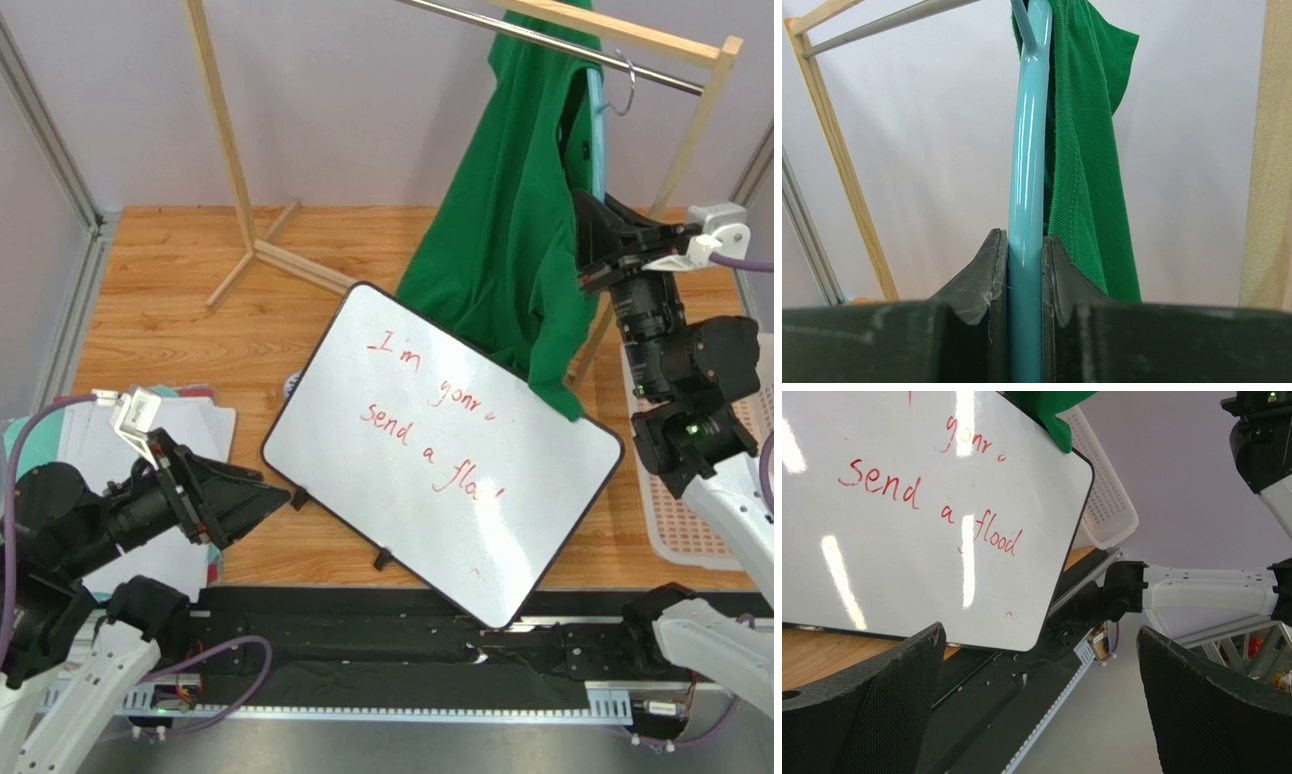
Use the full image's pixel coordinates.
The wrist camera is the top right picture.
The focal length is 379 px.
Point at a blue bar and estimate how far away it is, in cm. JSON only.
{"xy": [1029, 124], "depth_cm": 13.4}
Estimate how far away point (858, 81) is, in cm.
68.2
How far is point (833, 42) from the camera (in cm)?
40.9
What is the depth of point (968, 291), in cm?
9.0
